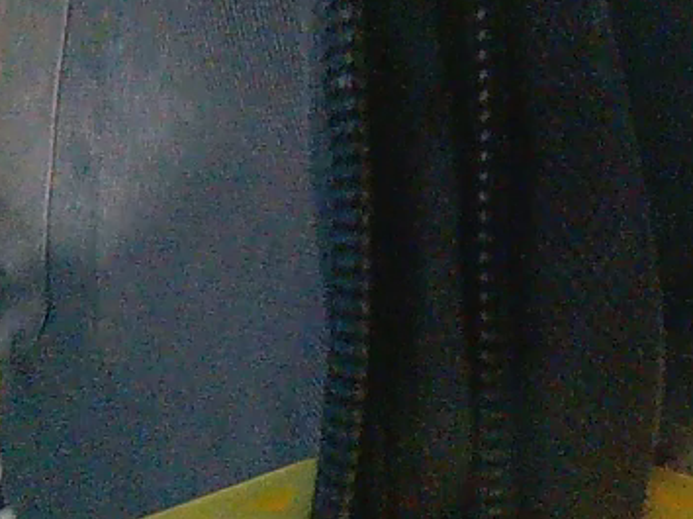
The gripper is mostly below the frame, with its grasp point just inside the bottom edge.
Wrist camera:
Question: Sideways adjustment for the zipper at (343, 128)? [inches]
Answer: left 0.5 in

